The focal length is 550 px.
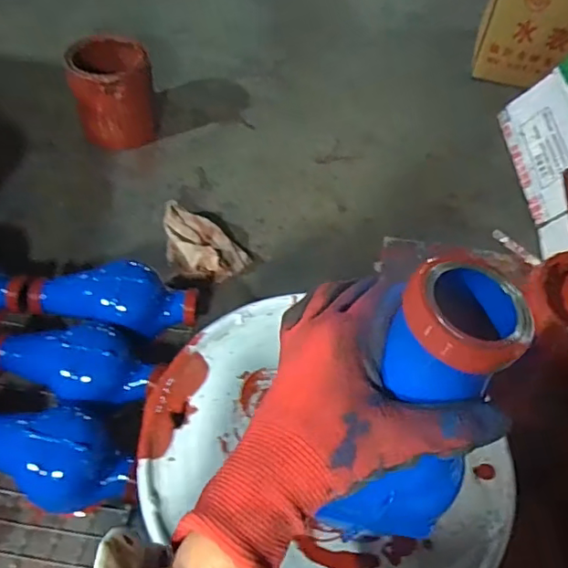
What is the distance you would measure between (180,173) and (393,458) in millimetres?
1008

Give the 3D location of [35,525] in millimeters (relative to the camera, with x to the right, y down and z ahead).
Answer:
(-320, 310, 705)

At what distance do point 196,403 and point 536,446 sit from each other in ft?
1.552

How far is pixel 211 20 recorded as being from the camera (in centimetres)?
150.7

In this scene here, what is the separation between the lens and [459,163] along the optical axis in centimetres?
118.9

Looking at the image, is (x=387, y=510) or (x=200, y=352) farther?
(x=200, y=352)

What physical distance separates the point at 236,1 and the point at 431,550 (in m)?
1.481

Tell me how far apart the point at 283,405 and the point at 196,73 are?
137.9 cm

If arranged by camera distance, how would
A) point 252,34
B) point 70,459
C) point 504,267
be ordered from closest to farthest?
point 70,459, point 504,267, point 252,34

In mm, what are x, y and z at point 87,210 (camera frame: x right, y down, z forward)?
(-393, -147, 1098)

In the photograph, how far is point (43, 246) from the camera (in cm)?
103.0

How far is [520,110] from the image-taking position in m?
1.245

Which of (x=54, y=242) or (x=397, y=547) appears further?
(x=54, y=242)

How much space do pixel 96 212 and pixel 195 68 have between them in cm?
59.0

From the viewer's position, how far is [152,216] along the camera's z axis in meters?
1.035

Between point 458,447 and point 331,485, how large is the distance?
5.7 cm

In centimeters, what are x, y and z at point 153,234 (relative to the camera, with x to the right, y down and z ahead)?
(-24.0, -9.2, 101.2)

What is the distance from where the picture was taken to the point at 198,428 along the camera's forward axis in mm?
458

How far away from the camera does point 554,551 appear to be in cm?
67.2

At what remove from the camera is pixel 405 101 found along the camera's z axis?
1319 millimetres

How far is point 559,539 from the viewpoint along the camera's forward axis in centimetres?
67.5

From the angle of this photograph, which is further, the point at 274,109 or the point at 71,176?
the point at 274,109

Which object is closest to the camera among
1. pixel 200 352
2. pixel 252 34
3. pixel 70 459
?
pixel 200 352
